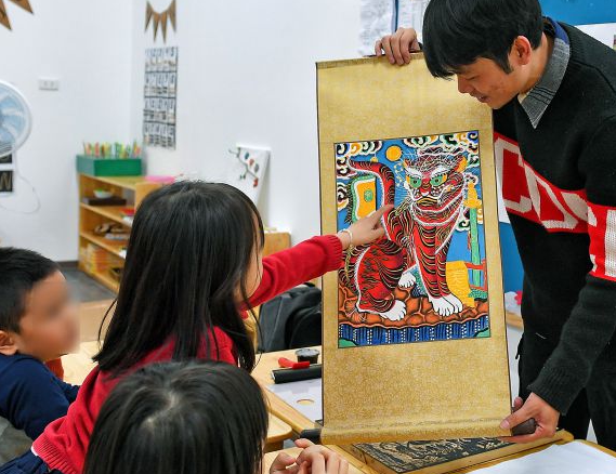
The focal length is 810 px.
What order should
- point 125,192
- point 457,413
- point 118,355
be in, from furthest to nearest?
point 125,192
point 457,413
point 118,355

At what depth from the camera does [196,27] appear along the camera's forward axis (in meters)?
6.00

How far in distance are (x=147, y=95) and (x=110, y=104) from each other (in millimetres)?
587

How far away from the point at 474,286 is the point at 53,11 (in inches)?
248

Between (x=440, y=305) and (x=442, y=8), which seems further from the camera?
(x=440, y=305)

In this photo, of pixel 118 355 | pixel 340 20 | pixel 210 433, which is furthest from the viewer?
pixel 340 20

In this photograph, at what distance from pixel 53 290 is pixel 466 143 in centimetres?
105

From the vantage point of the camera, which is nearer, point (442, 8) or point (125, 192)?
point (442, 8)

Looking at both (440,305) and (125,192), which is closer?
(440,305)

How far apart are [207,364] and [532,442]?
3.23 ft

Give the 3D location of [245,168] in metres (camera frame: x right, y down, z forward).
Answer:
(-0.39, -0.44, 5.18)

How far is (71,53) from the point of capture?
7.28 meters

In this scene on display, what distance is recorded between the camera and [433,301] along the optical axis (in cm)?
179

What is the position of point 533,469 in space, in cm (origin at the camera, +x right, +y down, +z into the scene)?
(46, 48, 164)

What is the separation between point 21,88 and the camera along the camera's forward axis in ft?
23.4

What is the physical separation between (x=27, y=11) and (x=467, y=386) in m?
6.37

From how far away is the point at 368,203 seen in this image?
1.87m

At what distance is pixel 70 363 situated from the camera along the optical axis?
259 cm

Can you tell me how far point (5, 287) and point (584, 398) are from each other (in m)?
1.41

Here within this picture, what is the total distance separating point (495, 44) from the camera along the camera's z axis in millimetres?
1497

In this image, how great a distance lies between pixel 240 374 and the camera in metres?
1.07

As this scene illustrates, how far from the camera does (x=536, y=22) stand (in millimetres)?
1526

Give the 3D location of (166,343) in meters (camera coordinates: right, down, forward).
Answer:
(-0.23, 0.18, 1.38)
